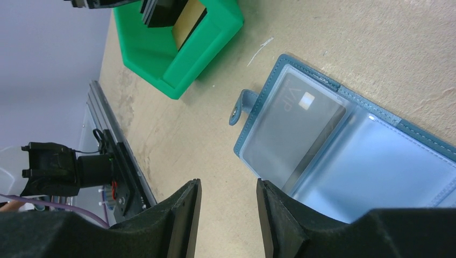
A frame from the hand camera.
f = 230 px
From the camera's view, the hand is located, with respect to the green tray at pixel x=170, y=68, on the right.
To place the green tray at pixel x=170, y=68 at the card holder at pixel x=347, y=157, the robot would have to move it horizontally to the right in the image.
Vertical direction in the photo, the card holder at pixel x=347, y=157 to the green tray at pixel x=170, y=68: up.
the card holder at pixel x=347, y=157 is the destination; in depth from the camera, the green tray at pixel x=170, y=68 goes closer
